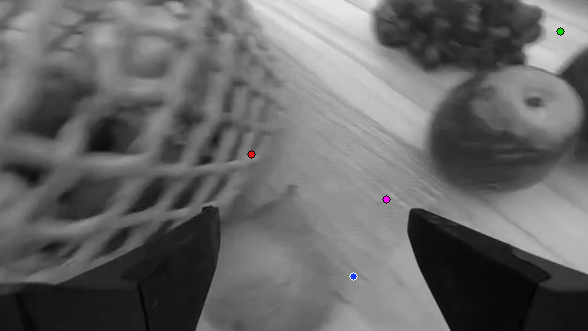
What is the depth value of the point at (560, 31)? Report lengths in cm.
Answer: ~26.9 centimetres.
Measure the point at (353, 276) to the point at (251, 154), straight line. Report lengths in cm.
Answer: ~10.6 centimetres.
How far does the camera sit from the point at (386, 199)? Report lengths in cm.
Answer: ~22.3 centimetres.
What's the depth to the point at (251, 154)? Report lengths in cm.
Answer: ~19.3 centimetres.
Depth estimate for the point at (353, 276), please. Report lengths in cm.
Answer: ~20.3 centimetres.
